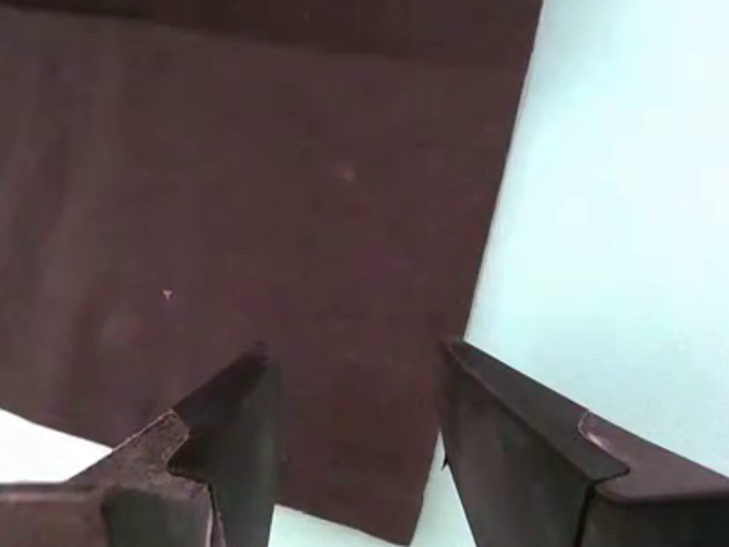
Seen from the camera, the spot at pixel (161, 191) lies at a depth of 15.9 centimetres.
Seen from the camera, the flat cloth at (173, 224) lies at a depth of 15.7 centimetres.
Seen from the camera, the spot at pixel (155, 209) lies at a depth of 15.8 centimetres.
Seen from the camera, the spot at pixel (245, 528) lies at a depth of 7.3 centimetres.
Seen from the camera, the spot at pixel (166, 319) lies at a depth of 15.2 centimetres.
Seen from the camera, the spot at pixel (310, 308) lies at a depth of 14.8 centimetres.
